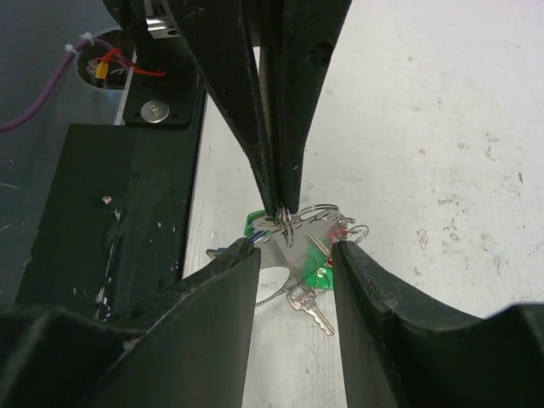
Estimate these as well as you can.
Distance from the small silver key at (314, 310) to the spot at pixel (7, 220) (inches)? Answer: 11.7 in
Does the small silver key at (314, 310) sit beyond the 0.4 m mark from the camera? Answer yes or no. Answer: No
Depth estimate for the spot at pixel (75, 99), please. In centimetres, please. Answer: 42.0 cm
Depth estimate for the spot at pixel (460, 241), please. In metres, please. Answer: 0.349 m
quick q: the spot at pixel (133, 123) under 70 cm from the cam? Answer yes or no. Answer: Yes
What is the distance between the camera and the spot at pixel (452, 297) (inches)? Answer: 12.9 in
